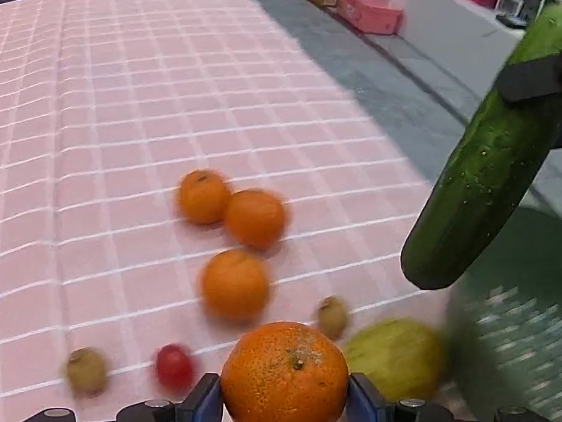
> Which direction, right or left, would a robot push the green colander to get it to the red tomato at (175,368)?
Left.
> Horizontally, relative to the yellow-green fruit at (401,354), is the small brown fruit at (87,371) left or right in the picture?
Left.
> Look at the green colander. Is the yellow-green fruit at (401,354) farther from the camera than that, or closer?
Closer.
